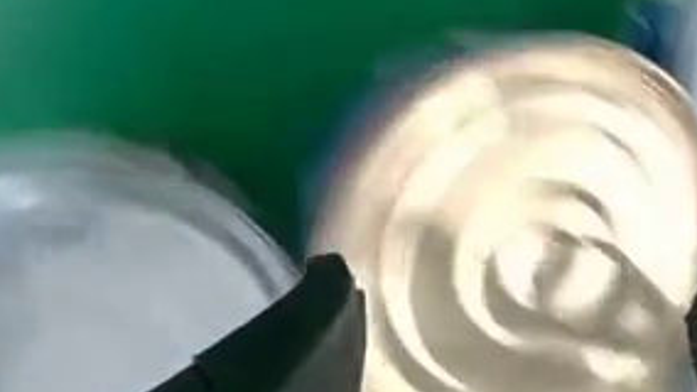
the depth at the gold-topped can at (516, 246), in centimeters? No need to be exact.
Its depth is about 13 centimeters.
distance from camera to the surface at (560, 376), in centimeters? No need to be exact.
13 centimeters or so.
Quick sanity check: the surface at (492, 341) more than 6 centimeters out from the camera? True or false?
True.
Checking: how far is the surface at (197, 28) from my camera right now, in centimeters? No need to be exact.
That's 17 centimeters.
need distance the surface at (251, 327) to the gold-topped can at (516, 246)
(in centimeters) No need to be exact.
Roughly 6 centimeters.
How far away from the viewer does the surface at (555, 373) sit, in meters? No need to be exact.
It's roughly 0.13 meters from the lens.
